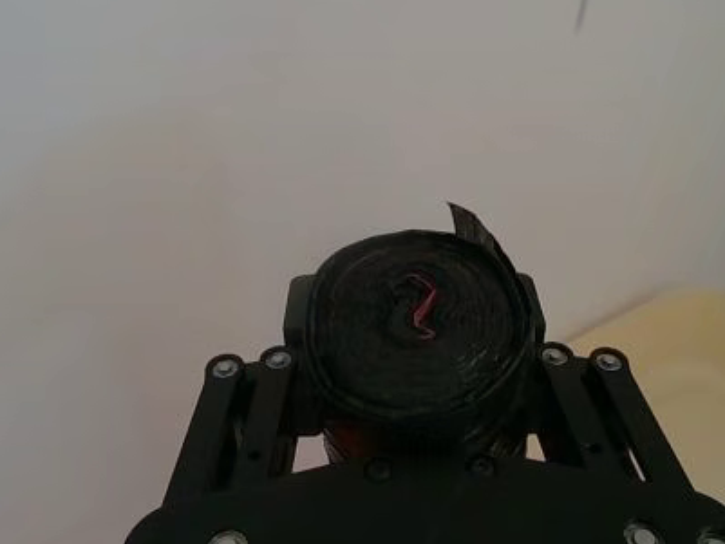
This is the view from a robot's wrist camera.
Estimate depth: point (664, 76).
roughly 467mm
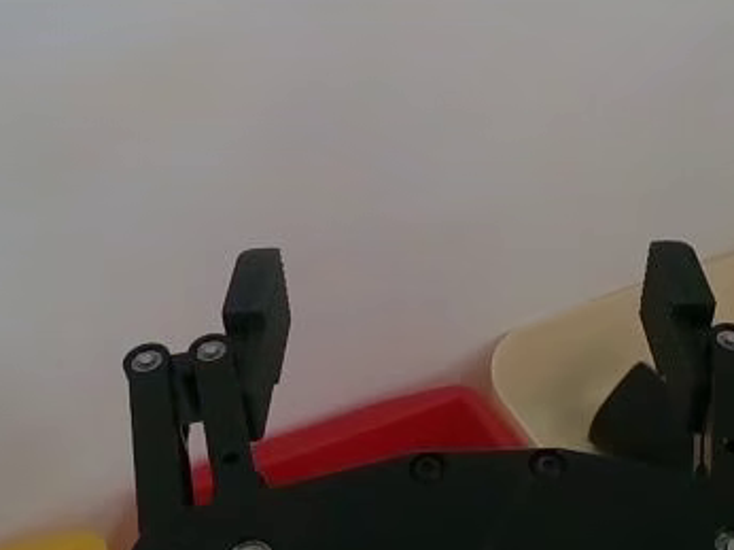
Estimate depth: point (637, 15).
roughly 420mm
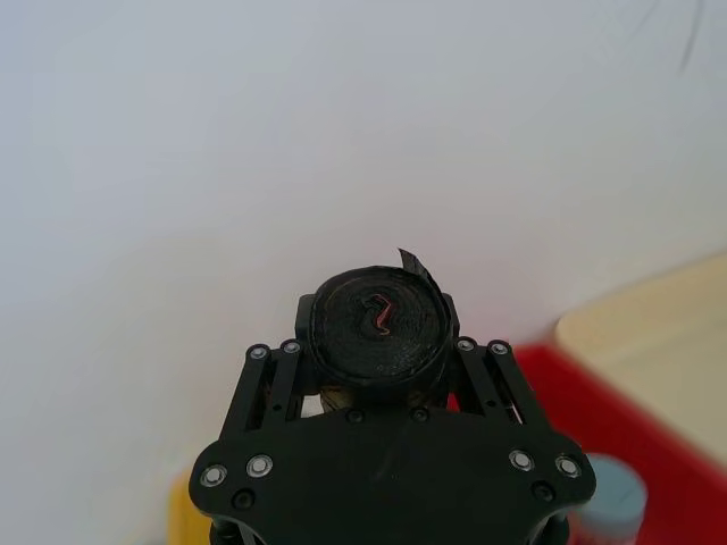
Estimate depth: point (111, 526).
roughly 379mm
